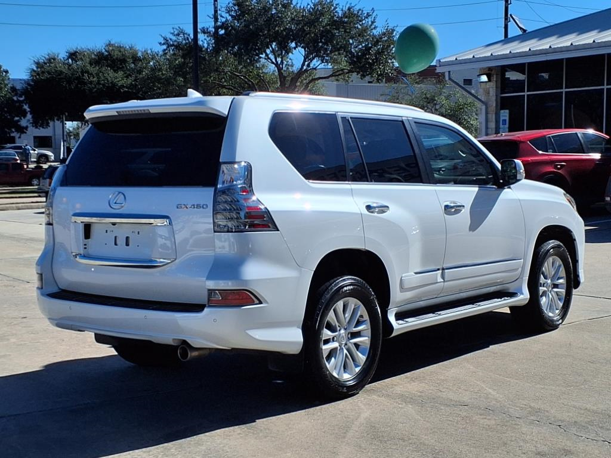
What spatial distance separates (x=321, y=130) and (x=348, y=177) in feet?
1.16

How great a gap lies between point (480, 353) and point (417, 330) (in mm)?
968

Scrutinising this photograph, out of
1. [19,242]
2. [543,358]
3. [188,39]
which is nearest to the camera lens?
[543,358]

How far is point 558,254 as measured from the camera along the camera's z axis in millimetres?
6801

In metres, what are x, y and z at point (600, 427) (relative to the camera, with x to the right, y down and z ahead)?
(1.72, 1.16, 4.43)

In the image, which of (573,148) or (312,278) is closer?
(312,278)

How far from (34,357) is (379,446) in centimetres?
321

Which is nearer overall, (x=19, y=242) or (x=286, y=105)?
(x=286, y=105)

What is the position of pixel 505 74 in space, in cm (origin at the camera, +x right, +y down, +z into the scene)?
(590, -456, 2247)

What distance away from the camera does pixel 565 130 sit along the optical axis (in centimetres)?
1534

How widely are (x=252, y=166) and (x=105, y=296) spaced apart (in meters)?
1.23

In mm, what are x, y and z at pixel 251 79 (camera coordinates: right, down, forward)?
(-2411, -6701, 33938)

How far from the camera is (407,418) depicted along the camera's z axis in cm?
458

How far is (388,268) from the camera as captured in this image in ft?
16.8

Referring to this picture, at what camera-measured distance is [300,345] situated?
4.50 meters

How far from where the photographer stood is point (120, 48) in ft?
138

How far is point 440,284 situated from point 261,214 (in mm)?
1850

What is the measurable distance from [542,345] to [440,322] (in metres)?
1.25

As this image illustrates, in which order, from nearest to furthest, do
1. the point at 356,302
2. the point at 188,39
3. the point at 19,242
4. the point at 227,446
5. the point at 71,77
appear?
the point at 227,446, the point at 356,302, the point at 19,242, the point at 188,39, the point at 71,77

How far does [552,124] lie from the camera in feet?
69.4

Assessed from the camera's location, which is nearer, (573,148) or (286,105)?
(286,105)

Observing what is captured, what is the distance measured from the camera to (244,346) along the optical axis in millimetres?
4332

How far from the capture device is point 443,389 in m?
5.17
